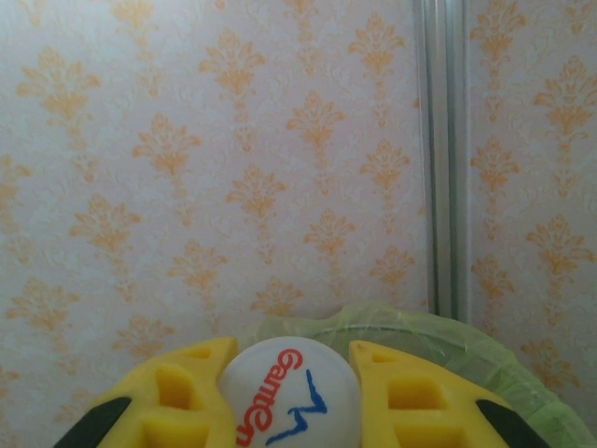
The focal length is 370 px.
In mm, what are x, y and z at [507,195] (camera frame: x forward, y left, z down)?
(344, -196, -24)

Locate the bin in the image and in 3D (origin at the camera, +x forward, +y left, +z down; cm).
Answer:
(466, 336), at (29.8, -13.5, 9.5)

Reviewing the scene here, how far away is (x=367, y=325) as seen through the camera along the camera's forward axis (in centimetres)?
33.9

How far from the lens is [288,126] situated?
1.168ft

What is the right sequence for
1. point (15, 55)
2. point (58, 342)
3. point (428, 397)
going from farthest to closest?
point (58, 342) > point (15, 55) > point (428, 397)

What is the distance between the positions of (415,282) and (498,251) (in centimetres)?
11.0

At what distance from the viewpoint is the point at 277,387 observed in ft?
0.23

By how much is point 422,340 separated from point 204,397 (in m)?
0.29

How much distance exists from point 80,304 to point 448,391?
36.8 cm

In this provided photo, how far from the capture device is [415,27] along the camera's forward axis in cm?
36.1

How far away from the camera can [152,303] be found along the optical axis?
36.3 centimetres

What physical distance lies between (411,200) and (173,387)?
38.1cm

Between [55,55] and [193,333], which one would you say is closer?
[55,55]

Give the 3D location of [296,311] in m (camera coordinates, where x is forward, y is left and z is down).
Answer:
(0.414, 0.007, 0.102)

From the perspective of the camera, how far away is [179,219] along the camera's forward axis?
350 mm

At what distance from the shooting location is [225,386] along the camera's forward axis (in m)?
0.07

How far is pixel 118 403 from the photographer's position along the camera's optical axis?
0.06 m

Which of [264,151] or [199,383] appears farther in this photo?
[264,151]
